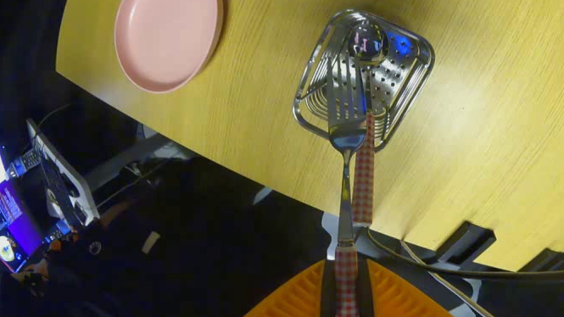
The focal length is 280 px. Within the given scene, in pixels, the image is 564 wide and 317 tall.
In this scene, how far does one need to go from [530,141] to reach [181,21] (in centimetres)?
44.1

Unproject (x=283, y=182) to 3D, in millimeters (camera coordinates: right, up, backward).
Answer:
(1, -36, -358)

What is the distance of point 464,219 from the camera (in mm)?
281

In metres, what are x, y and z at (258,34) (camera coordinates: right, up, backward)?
(-0.033, 0.153, -0.275)

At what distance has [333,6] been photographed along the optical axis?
23.0 cm

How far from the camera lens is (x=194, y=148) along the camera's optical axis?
391 millimetres

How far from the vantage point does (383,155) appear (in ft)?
0.928

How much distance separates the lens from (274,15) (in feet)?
0.847

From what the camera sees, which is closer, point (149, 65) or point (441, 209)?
point (441, 209)

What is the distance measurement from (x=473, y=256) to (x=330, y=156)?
252mm

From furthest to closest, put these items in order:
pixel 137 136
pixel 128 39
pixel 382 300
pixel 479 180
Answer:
pixel 137 136 > pixel 128 39 > pixel 479 180 > pixel 382 300

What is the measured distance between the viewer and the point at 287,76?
28.4 centimetres

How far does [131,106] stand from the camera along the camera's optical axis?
41.5 centimetres

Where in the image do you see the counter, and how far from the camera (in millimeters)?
[521,95], 188 millimeters

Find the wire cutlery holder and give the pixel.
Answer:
(364, 76)

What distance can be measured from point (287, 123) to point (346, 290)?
0.758 ft

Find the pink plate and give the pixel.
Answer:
[168, 25]

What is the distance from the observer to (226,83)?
319mm

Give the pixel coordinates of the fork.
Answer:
[347, 179]

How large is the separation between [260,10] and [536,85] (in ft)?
0.985

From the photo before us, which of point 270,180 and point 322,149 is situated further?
point 270,180
